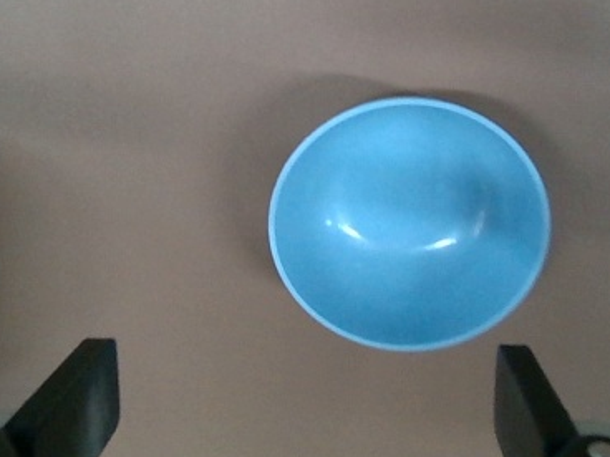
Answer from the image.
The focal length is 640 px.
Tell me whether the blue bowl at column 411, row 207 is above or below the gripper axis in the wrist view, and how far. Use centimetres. up: 0.5 centimetres
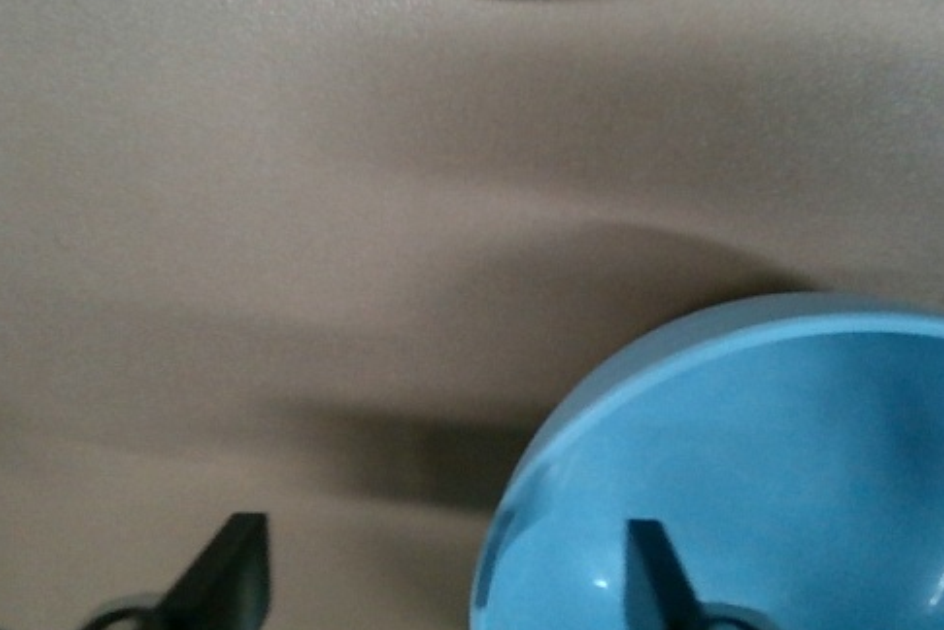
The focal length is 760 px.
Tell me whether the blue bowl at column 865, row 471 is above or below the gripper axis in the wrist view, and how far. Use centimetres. up: 1.4 centimetres
